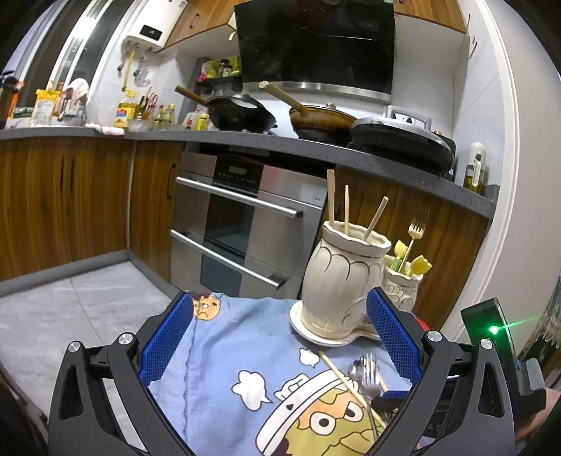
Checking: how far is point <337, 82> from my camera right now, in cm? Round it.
About 90 cm from the camera.
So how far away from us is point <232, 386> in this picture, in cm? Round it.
Its depth is about 17 cm.
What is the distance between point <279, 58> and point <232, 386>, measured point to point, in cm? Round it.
I get 135 cm.
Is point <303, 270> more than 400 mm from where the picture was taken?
Yes
